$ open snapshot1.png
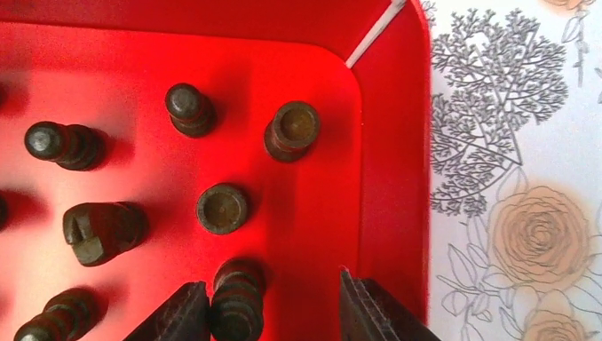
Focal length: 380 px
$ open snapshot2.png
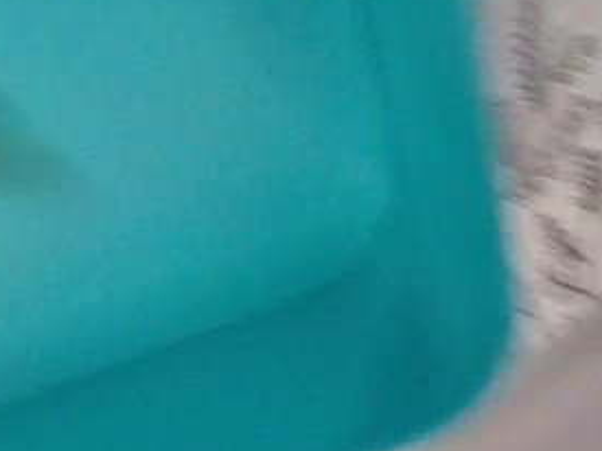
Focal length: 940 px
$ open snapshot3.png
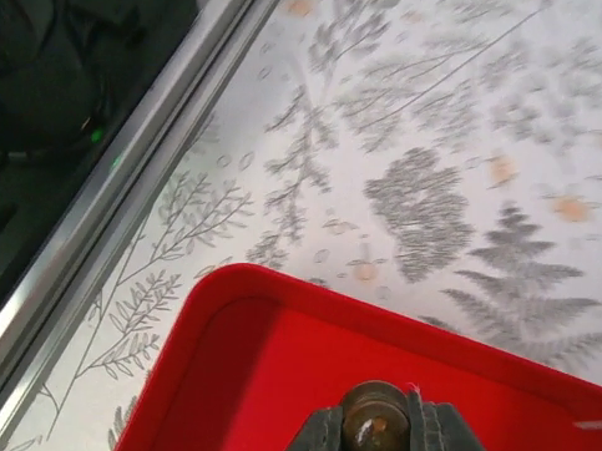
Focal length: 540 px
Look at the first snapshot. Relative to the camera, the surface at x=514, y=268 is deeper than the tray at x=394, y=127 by 4.3 centimeters.
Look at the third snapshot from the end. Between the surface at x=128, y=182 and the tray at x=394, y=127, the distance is 8.9 centimeters.
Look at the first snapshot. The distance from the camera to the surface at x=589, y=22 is 15.9 centimeters.
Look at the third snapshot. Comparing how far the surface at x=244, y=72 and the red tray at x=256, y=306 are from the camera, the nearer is the red tray at x=256, y=306.
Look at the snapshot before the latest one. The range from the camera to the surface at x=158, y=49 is 17.6 centimeters.
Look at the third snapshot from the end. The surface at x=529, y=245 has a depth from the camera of 15.0 centimeters.
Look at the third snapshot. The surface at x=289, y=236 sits 26.8 centimeters from the camera.
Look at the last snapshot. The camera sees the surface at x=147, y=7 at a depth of 29.9 centimeters.
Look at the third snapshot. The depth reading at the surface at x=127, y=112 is 28.2 centimeters.
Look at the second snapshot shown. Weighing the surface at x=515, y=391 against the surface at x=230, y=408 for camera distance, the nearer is the surface at x=230, y=408.
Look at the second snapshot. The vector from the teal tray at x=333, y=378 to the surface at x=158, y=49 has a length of 7.1 centimeters.
